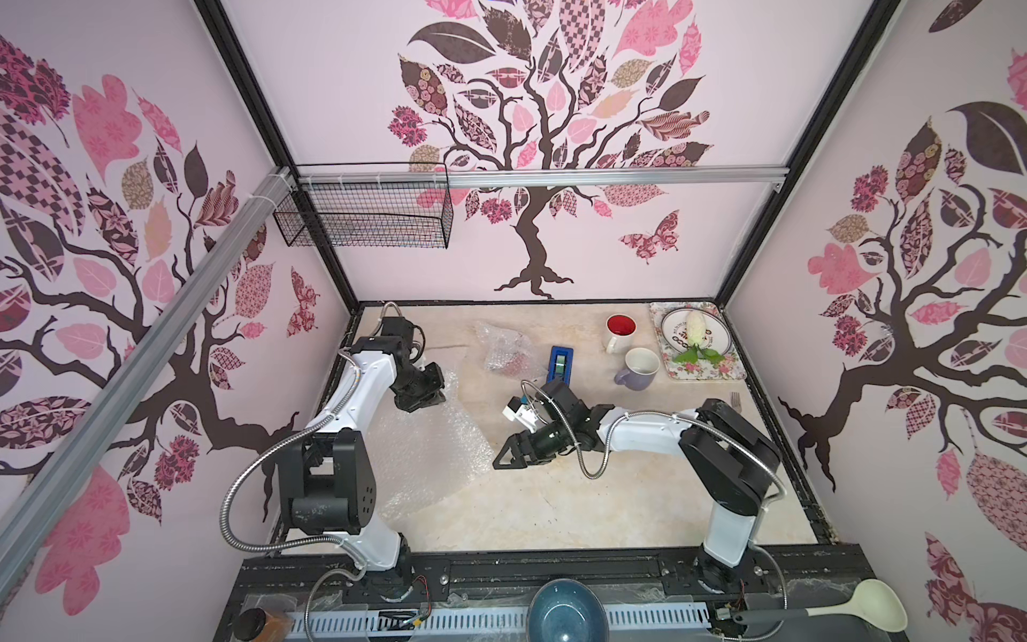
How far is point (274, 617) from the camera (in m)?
0.654
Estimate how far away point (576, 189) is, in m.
1.001
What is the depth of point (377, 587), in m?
0.682
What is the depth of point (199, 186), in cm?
68.2
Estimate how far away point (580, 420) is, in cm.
72.8
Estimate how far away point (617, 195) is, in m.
1.020
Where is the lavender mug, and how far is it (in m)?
(642, 364), 1.024 m
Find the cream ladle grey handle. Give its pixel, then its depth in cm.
(880, 603), 71.7 cm
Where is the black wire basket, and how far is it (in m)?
(411, 206), 0.966 m
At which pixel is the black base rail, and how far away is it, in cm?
(744, 591), 72.8 cm
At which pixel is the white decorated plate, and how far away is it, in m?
(718, 336), 1.129 m
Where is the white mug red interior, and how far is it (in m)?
(620, 329), 1.083 m
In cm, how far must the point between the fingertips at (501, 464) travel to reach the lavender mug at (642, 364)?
45.7
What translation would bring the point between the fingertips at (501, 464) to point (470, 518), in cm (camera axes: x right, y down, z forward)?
-6.6, 11.5, 0.3
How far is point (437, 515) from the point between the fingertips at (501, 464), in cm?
17.7
